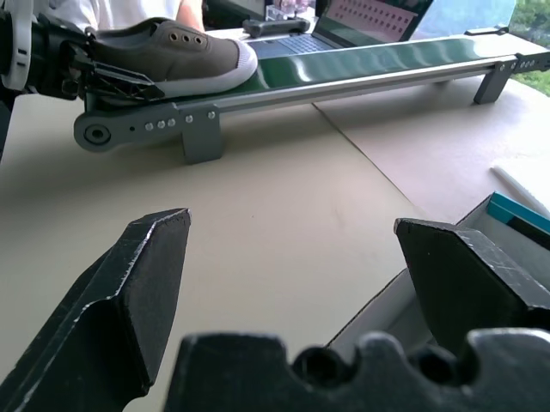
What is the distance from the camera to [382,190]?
0.358 metres

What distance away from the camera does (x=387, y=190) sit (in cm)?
36.0

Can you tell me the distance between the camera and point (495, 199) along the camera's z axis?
0.216 metres

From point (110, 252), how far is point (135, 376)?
0.025 metres

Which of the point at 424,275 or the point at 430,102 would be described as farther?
the point at 430,102

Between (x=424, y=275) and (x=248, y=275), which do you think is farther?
(x=248, y=275)

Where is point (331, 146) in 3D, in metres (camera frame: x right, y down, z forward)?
(0.072, -0.073, 0.413)

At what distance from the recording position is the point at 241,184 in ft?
1.161

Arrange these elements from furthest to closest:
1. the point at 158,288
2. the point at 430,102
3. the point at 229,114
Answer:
1. the point at 430,102
2. the point at 229,114
3. the point at 158,288

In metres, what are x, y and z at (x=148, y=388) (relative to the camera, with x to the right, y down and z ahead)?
(-0.025, 0.037, 0.068)

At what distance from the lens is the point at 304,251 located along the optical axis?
293mm

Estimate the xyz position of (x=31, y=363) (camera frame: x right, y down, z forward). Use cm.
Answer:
(-3.7, 2.4, 5.1)

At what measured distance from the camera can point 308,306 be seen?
0.254 metres

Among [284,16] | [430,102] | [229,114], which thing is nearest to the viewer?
[229,114]

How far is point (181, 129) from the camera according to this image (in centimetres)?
32.9

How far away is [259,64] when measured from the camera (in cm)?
39.4

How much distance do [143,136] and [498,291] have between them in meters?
0.311

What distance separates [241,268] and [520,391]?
23.9cm

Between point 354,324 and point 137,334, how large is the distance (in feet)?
0.439

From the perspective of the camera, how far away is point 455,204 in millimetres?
347

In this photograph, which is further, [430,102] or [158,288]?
[430,102]

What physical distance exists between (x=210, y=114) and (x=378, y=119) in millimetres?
243

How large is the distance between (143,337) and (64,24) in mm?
310
